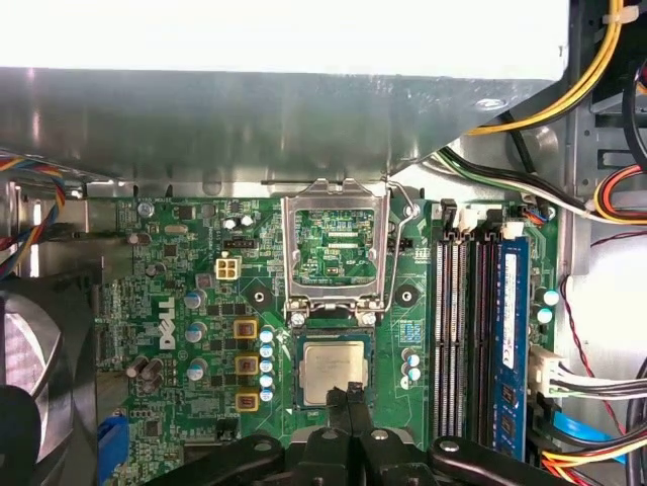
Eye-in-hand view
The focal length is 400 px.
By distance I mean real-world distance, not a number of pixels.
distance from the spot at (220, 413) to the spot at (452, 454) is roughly 14.1 centimeters
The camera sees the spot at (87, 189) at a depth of 20.4 centimeters.
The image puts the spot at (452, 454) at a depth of 9.8 centimeters.
